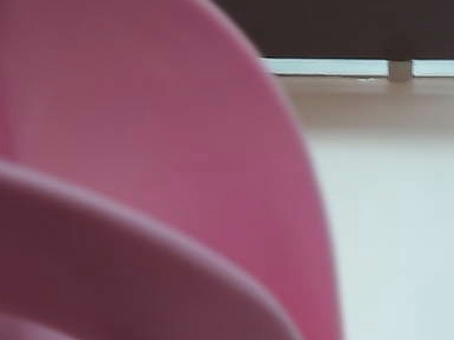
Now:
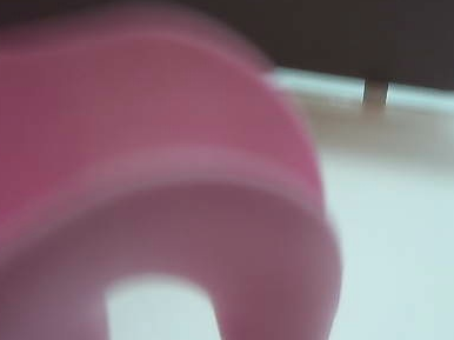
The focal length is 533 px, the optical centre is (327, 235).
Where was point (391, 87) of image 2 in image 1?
[415, 61]
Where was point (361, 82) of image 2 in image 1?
[383, 55]
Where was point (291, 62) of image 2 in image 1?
[304, 42]
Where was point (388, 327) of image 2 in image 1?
[427, 326]
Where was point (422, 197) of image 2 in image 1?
out of view
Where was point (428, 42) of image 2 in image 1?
out of view
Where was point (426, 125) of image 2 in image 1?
out of view
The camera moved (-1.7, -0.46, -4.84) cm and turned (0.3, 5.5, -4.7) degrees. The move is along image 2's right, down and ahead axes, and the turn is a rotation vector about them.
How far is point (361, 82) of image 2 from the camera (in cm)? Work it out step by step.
Same point in image 1: (383, 55)
Lens distortion: small
Corrected for the turn = (383, 55) rotated by (-0.3, -5.5, 4.7) degrees = (346, 62)
Shift in y = 62 − 82 = -20 px
Pixels from centre = 62 − 235 = -173 px
Depth = (focal length × move down − pixels from centre × move ahead) / shift = (533 × (-0.46) − (-173) × (-4.84)) / (-20) = (-245.18 − 837.32) / (-20) = -1082.5 / (-20) = 54.1 cm
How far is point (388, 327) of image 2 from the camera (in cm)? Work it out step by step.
Same point in image 1: (427, 326)
Lens distortion: small
Corrected for the turn = (427, 326) rotated by (-0.3, -5.5, 4.7) degrees = (367, 333)
Shift in x = 367 − 388 = -21 px
Pixels from centre = 367 − 327 = 40 px
Depth = (focal length × move right − pixels from centre × move ahead) / shift = (533 × (-1.7) − 40 × (-4.84)) / (-21) = (-906.1 − (-193.6)) / (-21) = -712.5 / (-21) = 33.9 cm
